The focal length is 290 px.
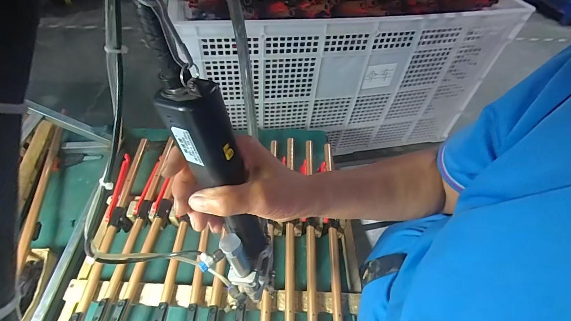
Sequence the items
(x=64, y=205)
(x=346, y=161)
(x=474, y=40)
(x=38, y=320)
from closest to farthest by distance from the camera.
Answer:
(x=38, y=320) < (x=64, y=205) < (x=474, y=40) < (x=346, y=161)

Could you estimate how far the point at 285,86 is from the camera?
0.86m

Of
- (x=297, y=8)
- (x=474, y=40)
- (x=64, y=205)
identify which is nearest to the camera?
(x=64, y=205)

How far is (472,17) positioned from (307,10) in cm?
46.1

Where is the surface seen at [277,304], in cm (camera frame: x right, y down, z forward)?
(-1.3, 24.2, 49.0)

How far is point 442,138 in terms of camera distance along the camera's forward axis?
1.26 meters

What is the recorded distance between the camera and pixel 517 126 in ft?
0.74

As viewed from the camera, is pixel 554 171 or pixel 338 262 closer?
pixel 554 171

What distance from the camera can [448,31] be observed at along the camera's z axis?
0.83 meters

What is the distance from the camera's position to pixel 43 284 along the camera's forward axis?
49.6 centimetres

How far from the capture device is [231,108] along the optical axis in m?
0.50

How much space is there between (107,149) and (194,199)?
0.62 meters

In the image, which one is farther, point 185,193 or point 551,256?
point 185,193

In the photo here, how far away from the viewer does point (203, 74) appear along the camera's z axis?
77.1cm

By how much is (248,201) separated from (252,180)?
0.83 inches

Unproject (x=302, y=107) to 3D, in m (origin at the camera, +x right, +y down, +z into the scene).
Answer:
(0.055, -0.169, 0.925)

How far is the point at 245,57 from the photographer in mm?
306

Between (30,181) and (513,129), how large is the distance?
0.84 m

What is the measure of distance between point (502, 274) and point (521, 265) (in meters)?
0.02

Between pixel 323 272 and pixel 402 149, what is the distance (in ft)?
2.68

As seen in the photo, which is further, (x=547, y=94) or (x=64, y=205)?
(x=64, y=205)

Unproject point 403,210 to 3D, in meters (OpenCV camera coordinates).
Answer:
(0.145, 0.061, 0.357)

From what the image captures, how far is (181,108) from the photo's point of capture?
0.574ft
